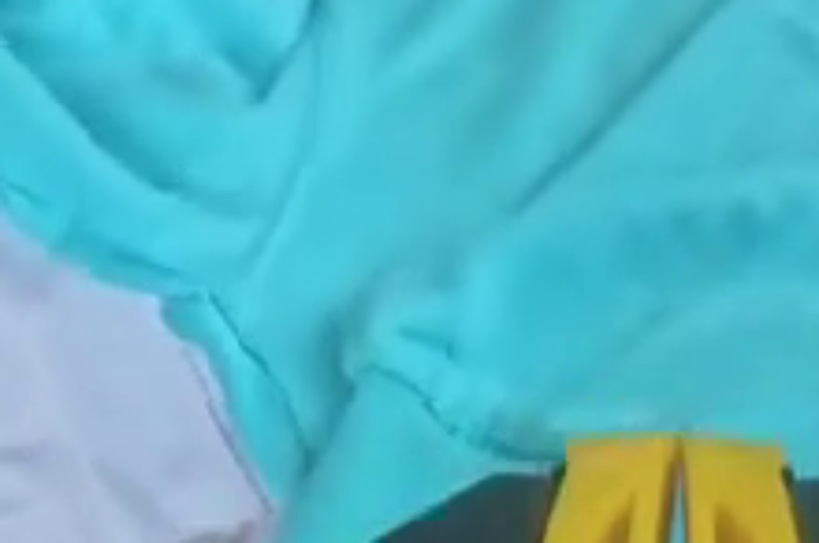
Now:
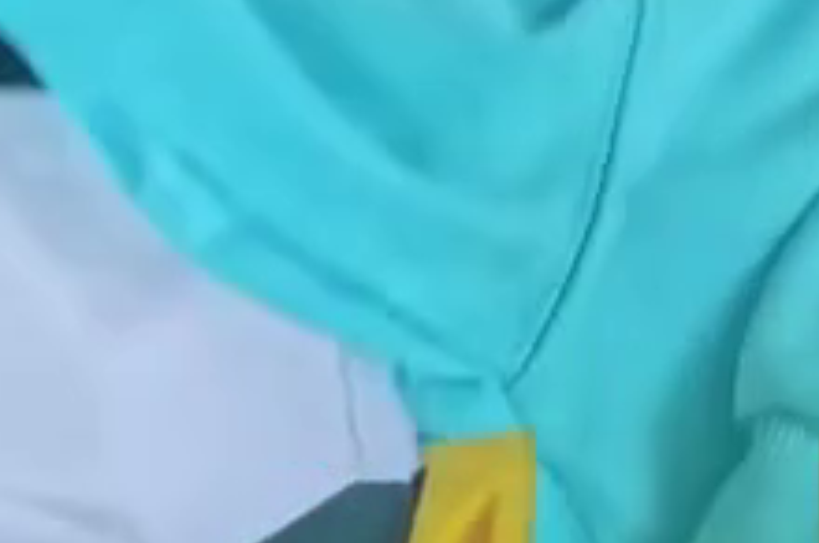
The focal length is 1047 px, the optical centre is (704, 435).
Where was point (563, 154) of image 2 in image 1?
[284, 146]
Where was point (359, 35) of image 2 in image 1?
[148, 103]
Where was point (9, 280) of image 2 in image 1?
out of view
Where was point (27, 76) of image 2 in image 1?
out of view
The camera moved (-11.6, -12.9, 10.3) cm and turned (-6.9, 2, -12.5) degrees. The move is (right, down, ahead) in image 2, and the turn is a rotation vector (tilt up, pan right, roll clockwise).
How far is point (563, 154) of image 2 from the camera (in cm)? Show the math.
In image 1: (284, 146)
Lens distortion: too large to triangulate
Depth by eye ≈ 28.2 cm
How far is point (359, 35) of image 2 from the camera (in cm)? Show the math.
In image 1: (148, 103)
Lens distortion: too large to triangulate
Depth by eye ≈ 26.5 cm
